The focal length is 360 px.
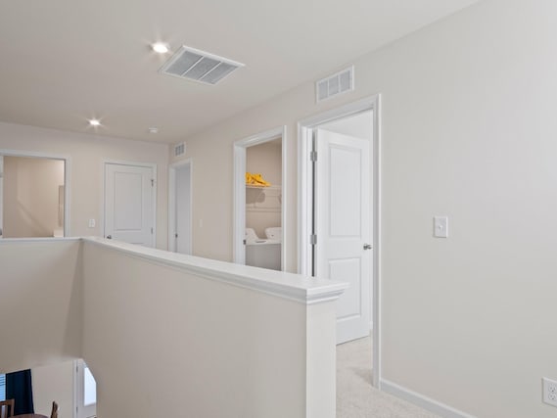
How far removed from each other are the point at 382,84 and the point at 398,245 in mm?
1145

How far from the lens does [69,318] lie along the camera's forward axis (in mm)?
3980

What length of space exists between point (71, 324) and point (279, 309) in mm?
3703

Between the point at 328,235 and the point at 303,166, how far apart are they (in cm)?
69

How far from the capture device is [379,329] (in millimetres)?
2547

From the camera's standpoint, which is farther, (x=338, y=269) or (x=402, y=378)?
(x=338, y=269)

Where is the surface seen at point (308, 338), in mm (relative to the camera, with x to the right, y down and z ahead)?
(96, 412, 1155)

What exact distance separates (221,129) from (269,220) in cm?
163

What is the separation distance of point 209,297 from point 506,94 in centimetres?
186

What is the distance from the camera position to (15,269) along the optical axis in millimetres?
3723

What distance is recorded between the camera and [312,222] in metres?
3.34

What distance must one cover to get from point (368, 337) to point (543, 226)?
7.44 feet

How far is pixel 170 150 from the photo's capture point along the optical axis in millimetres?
5949

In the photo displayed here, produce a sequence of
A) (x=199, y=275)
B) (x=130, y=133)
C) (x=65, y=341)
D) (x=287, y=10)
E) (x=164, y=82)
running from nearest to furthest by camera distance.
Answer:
(x=199, y=275)
(x=287, y=10)
(x=164, y=82)
(x=65, y=341)
(x=130, y=133)

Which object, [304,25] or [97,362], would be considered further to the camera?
[97,362]

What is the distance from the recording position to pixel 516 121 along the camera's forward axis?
1.93m

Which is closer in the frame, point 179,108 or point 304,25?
point 304,25

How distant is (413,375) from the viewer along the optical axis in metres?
2.35

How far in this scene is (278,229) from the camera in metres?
5.34

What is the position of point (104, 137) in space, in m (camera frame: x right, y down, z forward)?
(-2.63, -1.08, 5.35)

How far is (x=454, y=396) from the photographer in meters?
2.13

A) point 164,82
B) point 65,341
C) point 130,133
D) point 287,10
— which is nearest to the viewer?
point 287,10

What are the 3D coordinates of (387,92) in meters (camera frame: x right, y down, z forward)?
(0.76, -0.82, 2.57)
